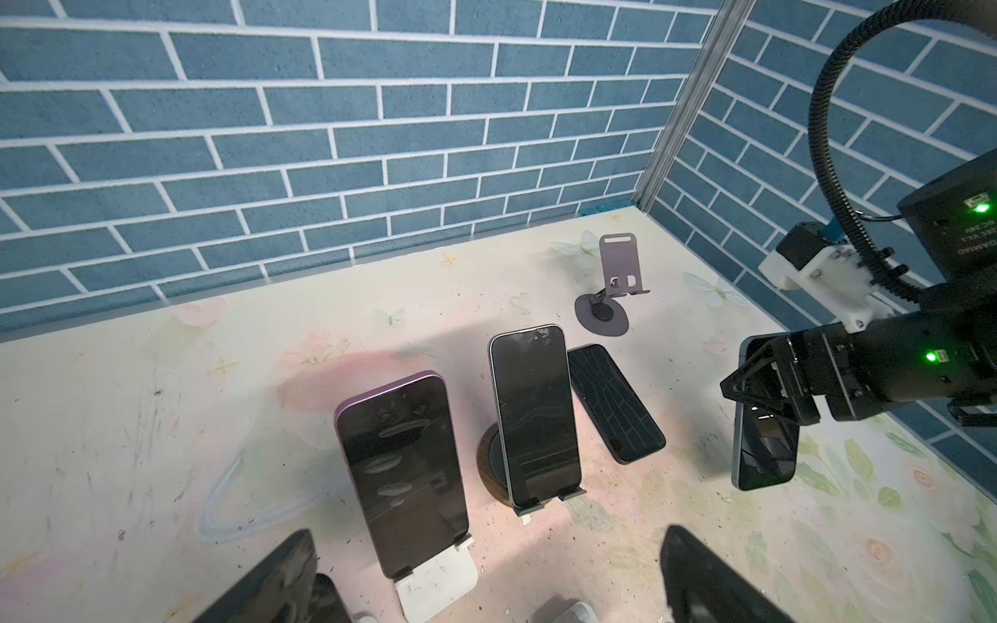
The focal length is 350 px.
- If you're looking at the purple phone at (392, 424) in the image and want to look at the black phone at (628, 429) next, which way do you shift your gaze, right or left? Answer in JSON.
- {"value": "right"}
- A gripper sweeps horizontally across the image from the left edge to the right edge. Which does it pass first, the black phone at (628, 429) or the purple phone at (392, 424)? Answer in JSON.
- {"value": "the purple phone"}
- If this were one lens of a stereo pair, which would show the larger disparity between left and right images: the purple phone at (392, 424) or the black phone at (628, 429)? Answer in JSON.
- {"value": "the purple phone"}
